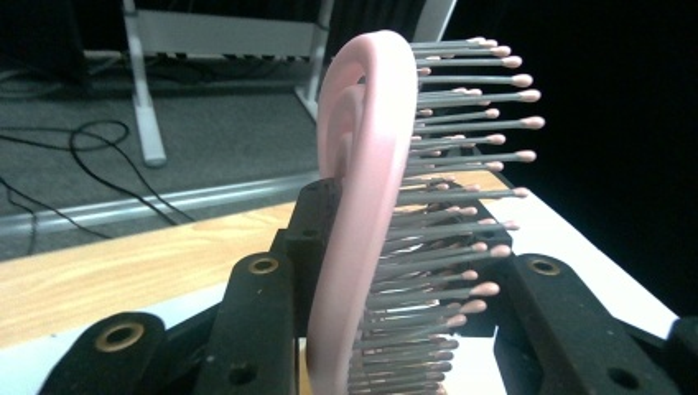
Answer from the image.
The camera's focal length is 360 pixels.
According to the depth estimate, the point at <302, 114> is 6 feet from the camera.
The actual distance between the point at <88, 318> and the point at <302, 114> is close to 5 feet.
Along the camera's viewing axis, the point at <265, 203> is 4 feet out.
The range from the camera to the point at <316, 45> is 5 feet.
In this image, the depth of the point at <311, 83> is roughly 6 feet.
